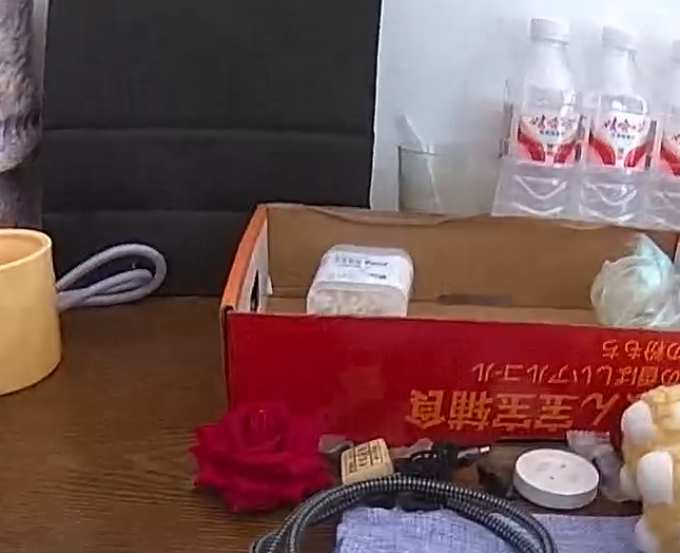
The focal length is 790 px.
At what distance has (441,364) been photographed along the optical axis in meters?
0.369

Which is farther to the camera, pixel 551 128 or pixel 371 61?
pixel 551 128

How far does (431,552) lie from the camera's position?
0.289 meters

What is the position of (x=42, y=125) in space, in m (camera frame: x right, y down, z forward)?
(-0.230, -0.123, 0.575)

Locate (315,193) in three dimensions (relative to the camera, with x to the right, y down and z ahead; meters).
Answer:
(-0.019, -0.062, 0.587)

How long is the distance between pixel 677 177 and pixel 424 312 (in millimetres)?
258

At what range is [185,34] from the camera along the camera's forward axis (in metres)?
0.559

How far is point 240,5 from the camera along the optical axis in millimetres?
553

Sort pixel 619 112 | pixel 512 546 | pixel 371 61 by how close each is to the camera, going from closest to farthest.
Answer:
pixel 512 546 < pixel 371 61 < pixel 619 112

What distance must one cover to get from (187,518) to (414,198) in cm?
39.4

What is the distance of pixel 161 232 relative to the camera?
596 mm

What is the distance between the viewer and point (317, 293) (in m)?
0.508

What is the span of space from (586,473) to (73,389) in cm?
29.0

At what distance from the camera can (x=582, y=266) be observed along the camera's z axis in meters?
0.587

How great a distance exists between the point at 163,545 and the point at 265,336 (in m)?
0.107

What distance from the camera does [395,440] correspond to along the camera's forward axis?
0.384 m

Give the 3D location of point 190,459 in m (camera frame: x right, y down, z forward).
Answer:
(-0.074, 0.087, 0.372)

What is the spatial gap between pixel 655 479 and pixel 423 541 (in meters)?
0.094

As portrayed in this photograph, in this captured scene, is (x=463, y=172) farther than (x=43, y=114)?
Yes

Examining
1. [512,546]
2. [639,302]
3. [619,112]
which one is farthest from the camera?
[619,112]

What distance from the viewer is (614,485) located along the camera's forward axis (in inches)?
13.65

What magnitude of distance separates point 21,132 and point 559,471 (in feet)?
1.613

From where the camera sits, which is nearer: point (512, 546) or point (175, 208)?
point (512, 546)
